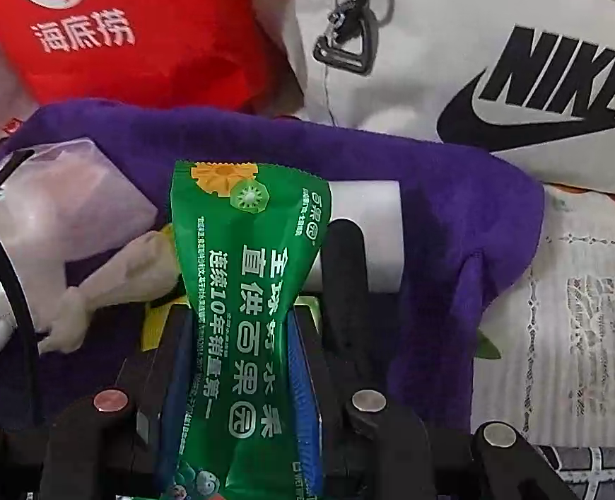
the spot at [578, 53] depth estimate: 174 mm
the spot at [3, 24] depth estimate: 248 mm
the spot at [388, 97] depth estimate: 223 mm
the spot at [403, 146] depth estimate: 230 mm
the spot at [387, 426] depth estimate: 77 mm
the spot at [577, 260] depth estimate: 221 mm
